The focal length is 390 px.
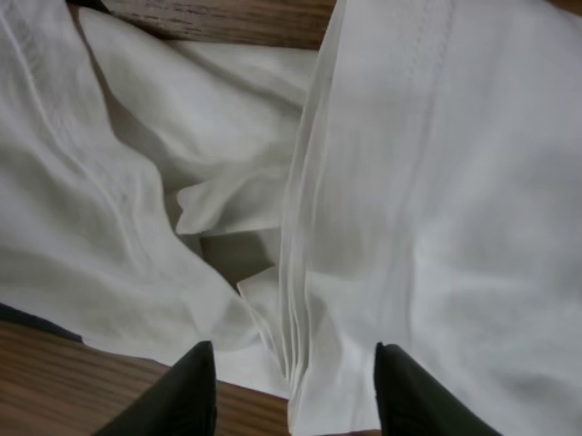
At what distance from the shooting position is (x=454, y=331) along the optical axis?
11.9cm

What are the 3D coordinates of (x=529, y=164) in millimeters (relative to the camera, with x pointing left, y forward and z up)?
(-61, 97, 14)

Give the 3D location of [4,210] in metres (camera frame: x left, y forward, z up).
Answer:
(0.103, 0.144, 0.003)

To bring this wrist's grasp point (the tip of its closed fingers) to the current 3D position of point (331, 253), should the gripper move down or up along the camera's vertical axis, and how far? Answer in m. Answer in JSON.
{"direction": "up", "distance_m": 0.024}

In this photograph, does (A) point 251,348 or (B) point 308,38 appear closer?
(B) point 308,38

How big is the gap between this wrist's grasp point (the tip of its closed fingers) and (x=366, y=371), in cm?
4.9

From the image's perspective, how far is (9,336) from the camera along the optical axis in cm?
22.6

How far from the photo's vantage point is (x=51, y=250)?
0.144 metres

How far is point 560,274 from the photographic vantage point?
102 mm

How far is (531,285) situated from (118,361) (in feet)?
0.647

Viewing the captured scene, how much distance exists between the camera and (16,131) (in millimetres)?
137

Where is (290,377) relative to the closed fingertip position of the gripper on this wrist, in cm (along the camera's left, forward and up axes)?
(0.3, 4.0, -2.0)

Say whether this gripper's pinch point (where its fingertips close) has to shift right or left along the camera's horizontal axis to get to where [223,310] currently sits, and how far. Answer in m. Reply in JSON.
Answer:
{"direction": "left", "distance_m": 0.026}

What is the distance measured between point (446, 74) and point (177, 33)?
0.091m

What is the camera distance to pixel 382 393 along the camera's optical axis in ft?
0.291

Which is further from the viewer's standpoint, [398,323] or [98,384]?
[98,384]

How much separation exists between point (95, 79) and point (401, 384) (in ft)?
0.413

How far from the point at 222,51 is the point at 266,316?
0.087m

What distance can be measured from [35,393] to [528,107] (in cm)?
29.0

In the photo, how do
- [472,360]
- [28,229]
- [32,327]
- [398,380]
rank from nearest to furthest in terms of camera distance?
1. [398,380]
2. [472,360]
3. [28,229]
4. [32,327]

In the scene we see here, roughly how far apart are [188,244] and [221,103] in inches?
1.82

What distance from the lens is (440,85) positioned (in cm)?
9.3

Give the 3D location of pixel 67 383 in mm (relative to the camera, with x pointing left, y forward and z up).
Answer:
(128, 229, -95)

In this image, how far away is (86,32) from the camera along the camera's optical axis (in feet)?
0.418

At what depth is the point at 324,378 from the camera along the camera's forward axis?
0.135 m

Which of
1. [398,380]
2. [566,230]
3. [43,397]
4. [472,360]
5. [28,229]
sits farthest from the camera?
[43,397]

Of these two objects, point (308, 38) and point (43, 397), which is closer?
point (308, 38)
